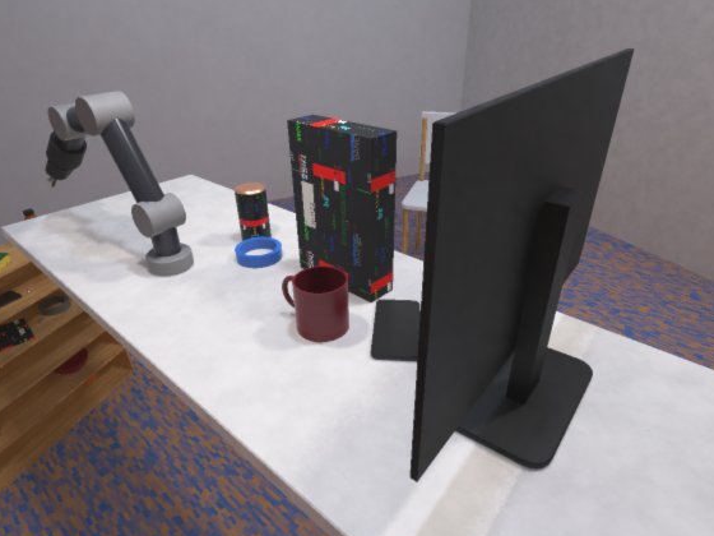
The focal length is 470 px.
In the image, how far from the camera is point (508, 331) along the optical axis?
521 mm

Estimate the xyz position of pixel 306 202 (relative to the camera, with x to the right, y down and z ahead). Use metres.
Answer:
(-0.091, -0.118, 0.848)

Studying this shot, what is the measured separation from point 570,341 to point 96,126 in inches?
34.50

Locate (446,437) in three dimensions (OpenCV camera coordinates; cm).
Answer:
(8.7, 16.4, 45.0)

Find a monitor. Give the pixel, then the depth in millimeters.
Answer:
(509, 263), 447 millimeters

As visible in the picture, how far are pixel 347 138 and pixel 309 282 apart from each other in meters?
0.235

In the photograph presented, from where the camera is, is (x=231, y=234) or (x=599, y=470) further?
(x=231, y=234)

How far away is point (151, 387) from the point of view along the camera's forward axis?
196.7 cm

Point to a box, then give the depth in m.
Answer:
(346, 199), 0.771 m

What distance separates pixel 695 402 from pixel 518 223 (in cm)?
40.5

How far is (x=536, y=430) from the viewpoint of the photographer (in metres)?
0.559

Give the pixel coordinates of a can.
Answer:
[253, 211]

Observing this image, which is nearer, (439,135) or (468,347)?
(439,135)

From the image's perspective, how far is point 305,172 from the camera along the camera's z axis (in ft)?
2.691

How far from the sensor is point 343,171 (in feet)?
2.465

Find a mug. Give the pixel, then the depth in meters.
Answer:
(319, 309), 0.701 meters

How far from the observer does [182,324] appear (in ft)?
2.553

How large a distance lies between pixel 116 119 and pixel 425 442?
78.9cm

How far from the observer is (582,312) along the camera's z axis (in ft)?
7.871

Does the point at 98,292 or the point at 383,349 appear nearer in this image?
the point at 383,349

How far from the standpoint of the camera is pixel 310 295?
0.691 m
